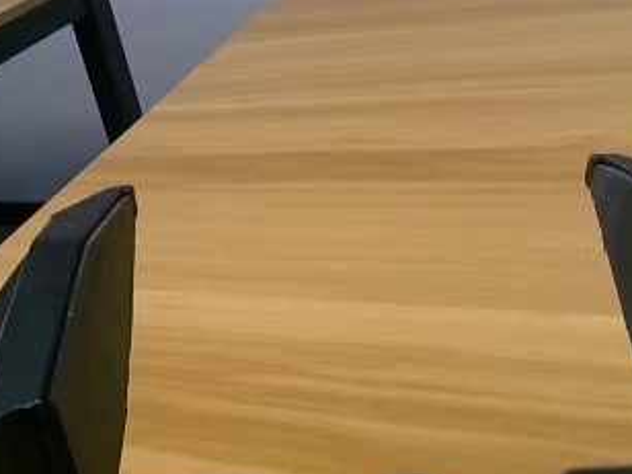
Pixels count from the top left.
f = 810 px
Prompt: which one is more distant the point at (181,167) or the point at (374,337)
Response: the point at (181,167)

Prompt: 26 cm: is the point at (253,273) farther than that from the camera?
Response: yes

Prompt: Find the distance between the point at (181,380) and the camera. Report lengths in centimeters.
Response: around 28.7 cm

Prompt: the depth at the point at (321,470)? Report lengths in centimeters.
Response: around 24.3 cm

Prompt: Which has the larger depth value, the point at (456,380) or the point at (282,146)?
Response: the point at (282,146)

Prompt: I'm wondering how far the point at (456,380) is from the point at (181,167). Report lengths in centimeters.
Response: around 23.2 cm

